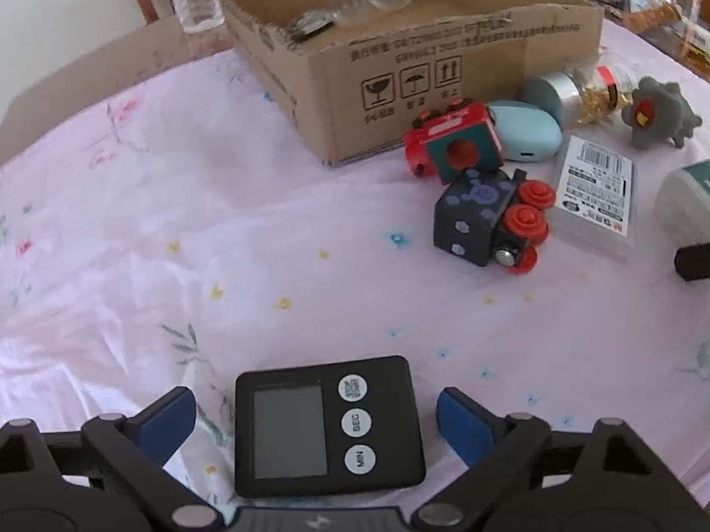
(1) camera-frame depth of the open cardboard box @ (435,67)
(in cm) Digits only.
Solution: 20.5
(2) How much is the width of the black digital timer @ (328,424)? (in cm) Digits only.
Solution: 6.9
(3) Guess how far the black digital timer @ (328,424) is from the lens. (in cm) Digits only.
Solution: 14.7
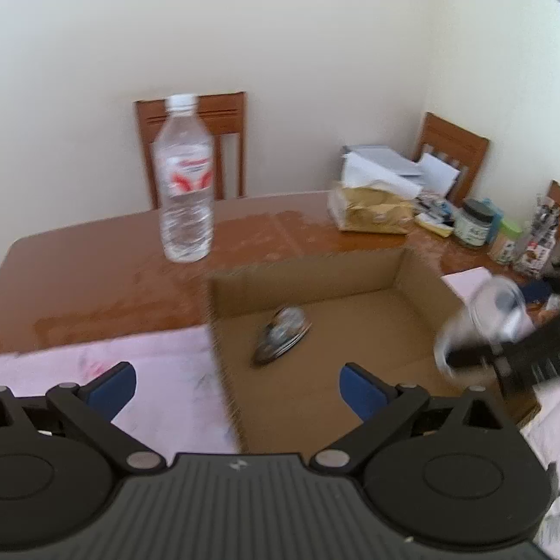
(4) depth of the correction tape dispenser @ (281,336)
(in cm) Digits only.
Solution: 30.6
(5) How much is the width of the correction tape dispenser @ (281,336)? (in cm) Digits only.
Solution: 3.4
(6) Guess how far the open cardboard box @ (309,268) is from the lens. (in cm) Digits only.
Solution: 32.8
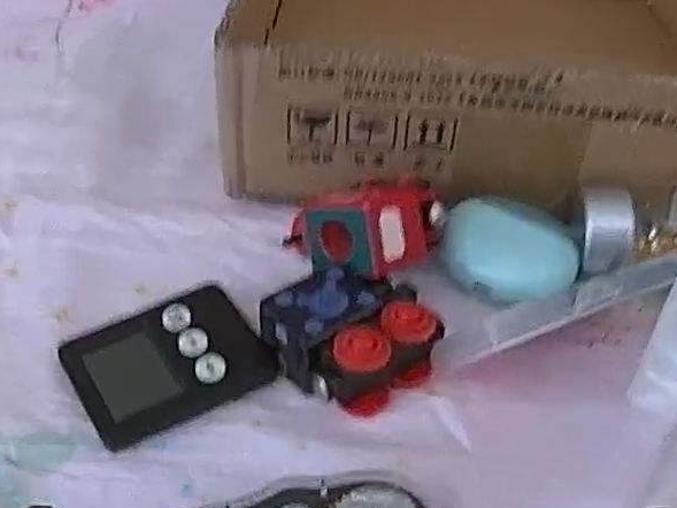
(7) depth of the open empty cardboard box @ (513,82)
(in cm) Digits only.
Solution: 32.3
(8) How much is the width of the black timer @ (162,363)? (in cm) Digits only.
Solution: 6.9
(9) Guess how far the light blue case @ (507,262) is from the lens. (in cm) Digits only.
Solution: 33.1
